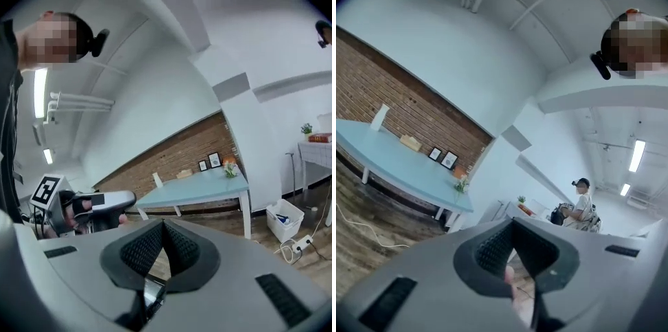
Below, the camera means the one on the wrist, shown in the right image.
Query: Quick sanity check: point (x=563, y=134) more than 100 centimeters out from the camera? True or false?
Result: True
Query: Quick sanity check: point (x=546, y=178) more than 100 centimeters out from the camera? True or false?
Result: True
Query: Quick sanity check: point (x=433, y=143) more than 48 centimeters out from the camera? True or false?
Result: True
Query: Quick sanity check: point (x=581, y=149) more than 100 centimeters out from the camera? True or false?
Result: True
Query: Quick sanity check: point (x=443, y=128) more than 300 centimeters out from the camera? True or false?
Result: False
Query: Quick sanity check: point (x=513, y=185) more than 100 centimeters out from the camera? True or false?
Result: True
